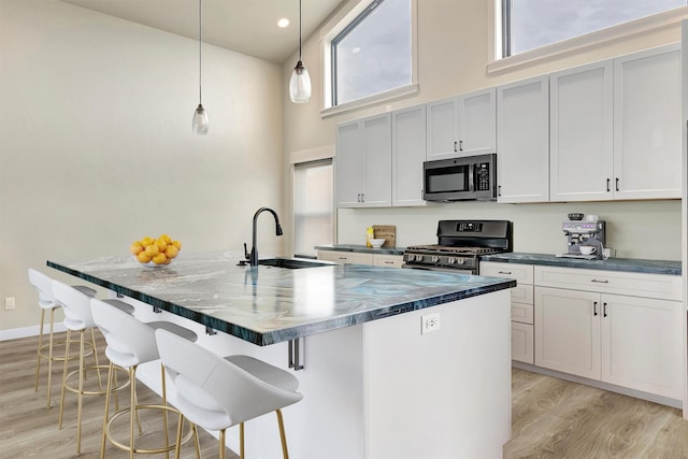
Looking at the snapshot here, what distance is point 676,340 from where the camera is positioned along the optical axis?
2.72m

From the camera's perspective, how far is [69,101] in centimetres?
477

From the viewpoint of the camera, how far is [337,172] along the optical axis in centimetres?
541

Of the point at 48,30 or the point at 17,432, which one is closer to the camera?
the point at 17,432

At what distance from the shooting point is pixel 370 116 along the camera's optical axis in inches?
193

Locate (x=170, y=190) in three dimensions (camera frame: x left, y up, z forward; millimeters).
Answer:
(2071, 462, 5492)

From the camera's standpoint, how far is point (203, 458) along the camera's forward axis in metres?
2.26

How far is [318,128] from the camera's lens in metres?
6.01

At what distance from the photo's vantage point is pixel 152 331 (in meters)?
1.83

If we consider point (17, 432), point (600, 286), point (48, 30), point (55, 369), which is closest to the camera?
point (17, 432)

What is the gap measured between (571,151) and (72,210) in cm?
472

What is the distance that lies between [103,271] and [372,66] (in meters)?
3.95

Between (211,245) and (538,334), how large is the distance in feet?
13.2

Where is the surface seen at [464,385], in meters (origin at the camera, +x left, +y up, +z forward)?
(-0.51, -0.65, 1.92)

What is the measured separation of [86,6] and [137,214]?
7.34ft

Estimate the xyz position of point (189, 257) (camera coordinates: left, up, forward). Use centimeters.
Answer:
(118, -21, 351)

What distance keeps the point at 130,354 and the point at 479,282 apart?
152 centimetres

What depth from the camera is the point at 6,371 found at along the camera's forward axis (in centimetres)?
356

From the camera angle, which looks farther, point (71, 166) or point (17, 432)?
point (71, 166)

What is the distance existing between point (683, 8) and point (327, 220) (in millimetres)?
4123

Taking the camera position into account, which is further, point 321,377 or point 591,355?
point 591,355

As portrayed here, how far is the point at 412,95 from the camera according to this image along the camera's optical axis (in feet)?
15.9

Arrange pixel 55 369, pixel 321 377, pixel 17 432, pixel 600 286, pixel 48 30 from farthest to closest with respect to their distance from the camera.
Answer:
pixel 48 30 → pixel 55 369 → pixel 600 286 → pixel 17 432 → pixel 321 377
